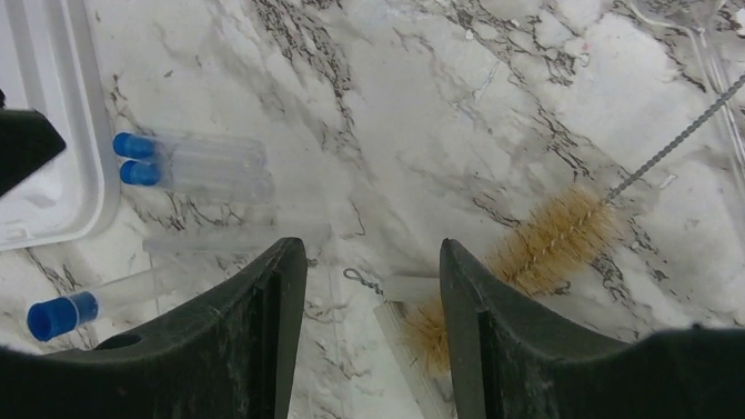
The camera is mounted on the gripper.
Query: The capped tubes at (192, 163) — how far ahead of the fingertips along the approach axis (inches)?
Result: 3.2 in
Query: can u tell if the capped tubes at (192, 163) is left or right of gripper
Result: left
